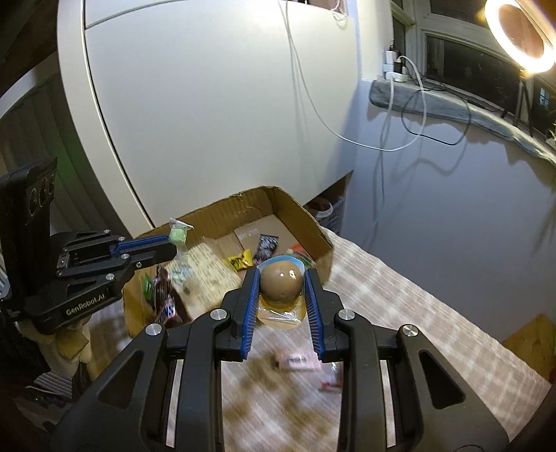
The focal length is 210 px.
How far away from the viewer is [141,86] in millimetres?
203

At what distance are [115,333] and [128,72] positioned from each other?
0.370 m

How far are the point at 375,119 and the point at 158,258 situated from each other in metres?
0.643

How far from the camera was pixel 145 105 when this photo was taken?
0.728ft

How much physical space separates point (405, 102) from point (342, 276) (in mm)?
494

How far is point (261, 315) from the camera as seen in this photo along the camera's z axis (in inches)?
4.64

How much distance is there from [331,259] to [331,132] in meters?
0.417

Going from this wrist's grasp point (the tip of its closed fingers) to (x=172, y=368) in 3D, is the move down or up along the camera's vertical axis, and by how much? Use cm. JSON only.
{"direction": "down", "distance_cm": 2.0}

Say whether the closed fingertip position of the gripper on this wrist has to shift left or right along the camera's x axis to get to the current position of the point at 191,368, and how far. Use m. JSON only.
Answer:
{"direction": "left", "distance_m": 0.028}

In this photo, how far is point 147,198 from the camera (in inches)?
11.47

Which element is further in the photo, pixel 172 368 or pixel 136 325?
pixel 136 325

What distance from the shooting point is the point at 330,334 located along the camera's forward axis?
0.232 feet

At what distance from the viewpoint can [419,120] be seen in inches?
17.35

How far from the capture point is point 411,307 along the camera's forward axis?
0.220 m

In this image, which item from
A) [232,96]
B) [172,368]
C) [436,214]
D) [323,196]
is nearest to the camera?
[172,368]

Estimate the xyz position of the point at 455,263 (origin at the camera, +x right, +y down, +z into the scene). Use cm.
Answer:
(59.4, 14.4, 53.1)

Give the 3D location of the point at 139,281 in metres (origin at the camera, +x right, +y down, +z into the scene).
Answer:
(-0.206, 0.091, 0.259)

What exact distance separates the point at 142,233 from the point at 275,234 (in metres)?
0.220

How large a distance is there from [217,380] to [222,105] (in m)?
0.358

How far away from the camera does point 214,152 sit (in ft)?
1.124

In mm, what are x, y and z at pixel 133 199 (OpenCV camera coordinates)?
(-219, -31, 267)

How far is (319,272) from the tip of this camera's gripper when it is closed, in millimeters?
118

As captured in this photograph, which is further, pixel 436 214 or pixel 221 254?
pixel 436 214

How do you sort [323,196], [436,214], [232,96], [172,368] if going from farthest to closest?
[323,196], [436,214], [232,96], [172,368]

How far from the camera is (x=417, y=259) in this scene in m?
0.663

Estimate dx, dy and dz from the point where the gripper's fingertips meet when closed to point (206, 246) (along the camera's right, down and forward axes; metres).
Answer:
(-0.099, -0.001, 0.148)

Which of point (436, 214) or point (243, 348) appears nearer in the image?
point (243, 348)
